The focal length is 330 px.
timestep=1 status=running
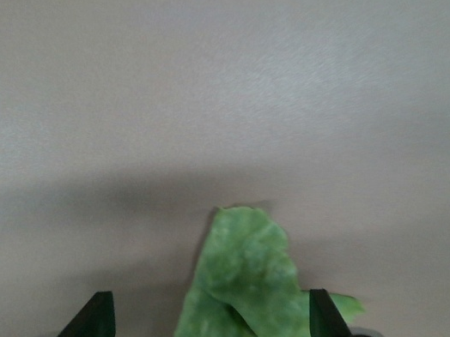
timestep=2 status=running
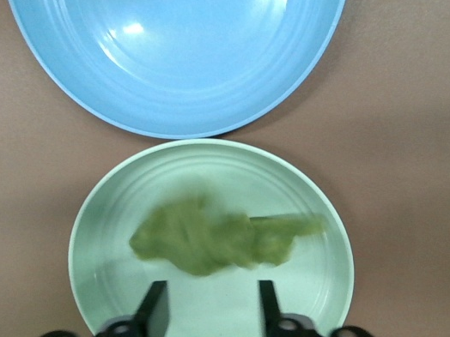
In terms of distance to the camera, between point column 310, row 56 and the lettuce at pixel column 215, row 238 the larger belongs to the lettuce at pixel column 215, row 238.
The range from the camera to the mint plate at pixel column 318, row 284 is 22.9 cm.
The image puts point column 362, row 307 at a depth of 24.4 cm.
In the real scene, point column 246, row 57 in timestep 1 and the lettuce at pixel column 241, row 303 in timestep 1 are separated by 14.3 cm, point to point.
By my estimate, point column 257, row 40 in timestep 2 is 20.6 cm from the camera.
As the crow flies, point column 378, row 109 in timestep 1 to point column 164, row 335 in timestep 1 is 19.0 cm.
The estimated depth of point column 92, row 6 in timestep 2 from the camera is 21.1 cm.
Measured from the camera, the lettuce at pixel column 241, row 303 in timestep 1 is 19.5 cm away.
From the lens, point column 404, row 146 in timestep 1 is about 19.2 cm away.
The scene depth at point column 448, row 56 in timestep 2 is 20.4 cm.
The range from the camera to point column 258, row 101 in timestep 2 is 20.2 cm.
